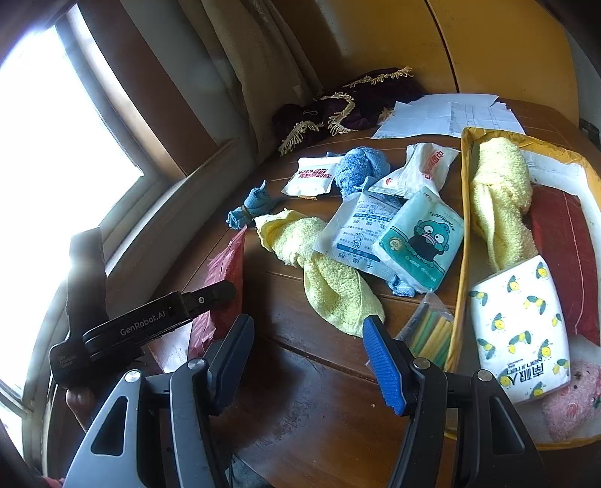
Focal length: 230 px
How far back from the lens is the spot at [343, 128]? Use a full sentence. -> The spot at [343, 128] appears at a camera distance of 432 mm.
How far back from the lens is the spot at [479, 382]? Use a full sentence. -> The spot at [479, 382] appears at a camera distance of 57 mm.
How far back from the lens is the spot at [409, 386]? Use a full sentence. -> The spot at [409, 386] appears at a camera distance of 65 mm.
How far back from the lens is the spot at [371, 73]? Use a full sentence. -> The spot at [371, 73] appears at a camera distance of 438 mm.
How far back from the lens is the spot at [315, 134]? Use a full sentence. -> The spot at [315, 134] appears at a camera distance of 449 mm.
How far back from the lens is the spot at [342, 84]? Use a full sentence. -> The spot at [342, 84] appears at a camera distance of 544 mm.
